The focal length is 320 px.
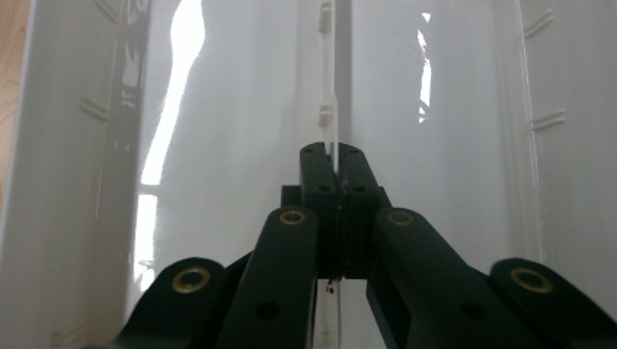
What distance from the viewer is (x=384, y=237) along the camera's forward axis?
0.247 ft

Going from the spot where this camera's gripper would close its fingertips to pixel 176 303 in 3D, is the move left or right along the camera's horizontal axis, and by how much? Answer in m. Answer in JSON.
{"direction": "left", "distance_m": 0.028}

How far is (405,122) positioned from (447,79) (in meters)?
0.04

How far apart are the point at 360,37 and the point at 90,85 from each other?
0.503 ft

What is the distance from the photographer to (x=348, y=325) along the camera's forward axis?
16.7 cm

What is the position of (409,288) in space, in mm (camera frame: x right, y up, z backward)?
(20, -22, -62)

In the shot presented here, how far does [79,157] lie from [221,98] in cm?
7.9

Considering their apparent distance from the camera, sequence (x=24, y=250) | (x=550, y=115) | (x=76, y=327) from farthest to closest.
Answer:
(x=550, y=115) > (x=76, y=327) > (x=24, y=250)

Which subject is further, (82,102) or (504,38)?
(504,38)

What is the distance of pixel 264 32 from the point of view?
0.630 ft

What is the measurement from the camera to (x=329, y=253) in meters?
0.09

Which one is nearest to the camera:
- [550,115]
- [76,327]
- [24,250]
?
[24,250]

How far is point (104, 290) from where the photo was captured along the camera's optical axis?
0.17 m

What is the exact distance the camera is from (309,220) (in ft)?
0.26

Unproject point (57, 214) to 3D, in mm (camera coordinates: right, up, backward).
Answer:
(-110, -17, -137)

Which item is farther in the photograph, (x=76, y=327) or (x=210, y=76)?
(x=210, y=76)

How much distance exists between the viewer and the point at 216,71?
18.9 centimetres

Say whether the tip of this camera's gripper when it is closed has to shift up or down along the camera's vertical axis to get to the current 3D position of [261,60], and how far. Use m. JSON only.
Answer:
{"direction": "up", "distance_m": 0.064}

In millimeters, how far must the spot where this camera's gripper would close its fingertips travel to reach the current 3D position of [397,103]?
102

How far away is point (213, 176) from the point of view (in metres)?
0.18

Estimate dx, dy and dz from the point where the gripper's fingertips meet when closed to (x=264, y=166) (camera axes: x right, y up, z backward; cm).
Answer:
(-3.0, 0.0, -7.4)

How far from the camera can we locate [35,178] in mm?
121

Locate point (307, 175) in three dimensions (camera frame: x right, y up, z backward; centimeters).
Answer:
(0.0, 0.0, -9.9)

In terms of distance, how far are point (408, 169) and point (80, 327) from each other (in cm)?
18.8

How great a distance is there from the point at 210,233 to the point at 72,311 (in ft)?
0.23

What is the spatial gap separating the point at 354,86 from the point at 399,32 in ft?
0.15

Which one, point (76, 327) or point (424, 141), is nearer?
point (76, 327)
